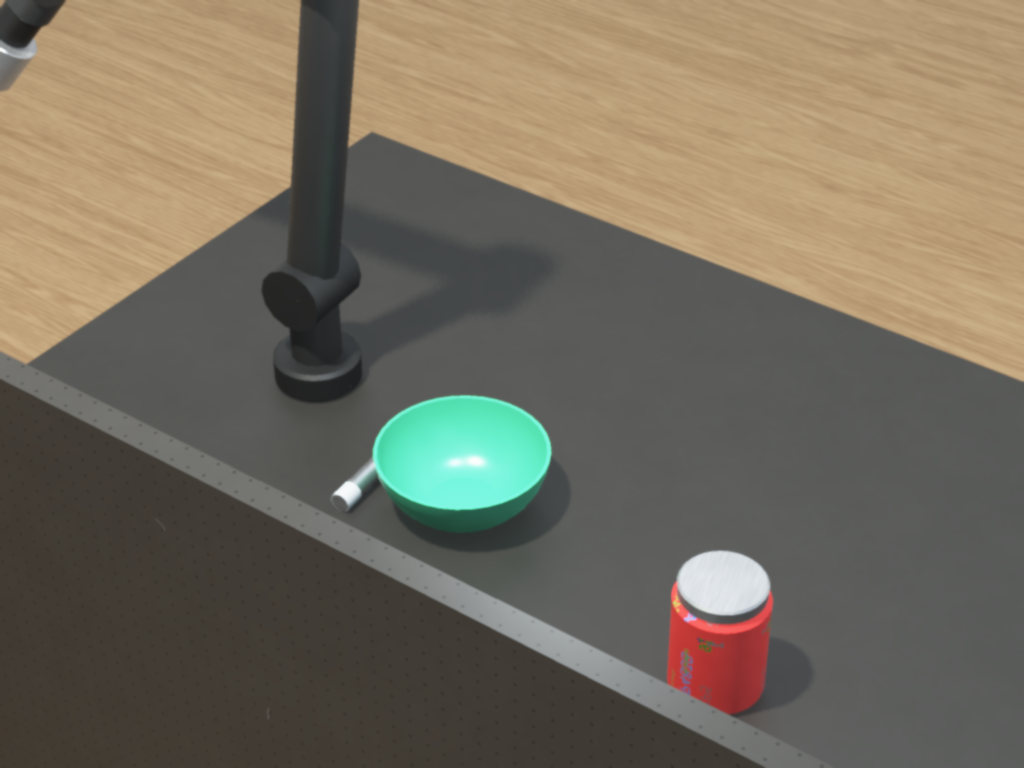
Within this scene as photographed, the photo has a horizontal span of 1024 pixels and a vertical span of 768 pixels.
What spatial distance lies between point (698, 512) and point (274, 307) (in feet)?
1.571

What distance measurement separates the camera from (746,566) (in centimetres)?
178.6

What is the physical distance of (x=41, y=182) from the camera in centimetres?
388.7

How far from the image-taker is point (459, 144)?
156.98 inches

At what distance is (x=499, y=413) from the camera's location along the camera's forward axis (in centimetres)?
206.7

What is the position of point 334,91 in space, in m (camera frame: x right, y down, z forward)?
(-0.166, -0.273, 1.943)

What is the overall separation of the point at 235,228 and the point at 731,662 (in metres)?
0.931

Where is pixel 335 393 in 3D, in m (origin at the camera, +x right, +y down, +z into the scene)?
(-0.184, 0.010, 2.165)

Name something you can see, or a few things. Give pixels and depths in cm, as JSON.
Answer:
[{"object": "battery", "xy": [355, 486], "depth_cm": 203.3}, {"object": "bowl", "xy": [462, 462], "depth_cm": 207.7}]

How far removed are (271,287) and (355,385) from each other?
0.148 meters

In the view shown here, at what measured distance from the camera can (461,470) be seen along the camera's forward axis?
2.073 m

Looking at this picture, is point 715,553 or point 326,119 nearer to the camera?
point 715,553

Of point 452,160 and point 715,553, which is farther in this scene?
point 452,160

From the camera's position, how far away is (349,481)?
203.8cm

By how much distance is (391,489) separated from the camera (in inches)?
77.25

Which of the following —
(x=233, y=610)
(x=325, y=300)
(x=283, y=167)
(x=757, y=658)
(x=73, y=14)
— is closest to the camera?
(x=233, y=610)

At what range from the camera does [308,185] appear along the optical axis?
2.015 metres

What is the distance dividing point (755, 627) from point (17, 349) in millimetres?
2022
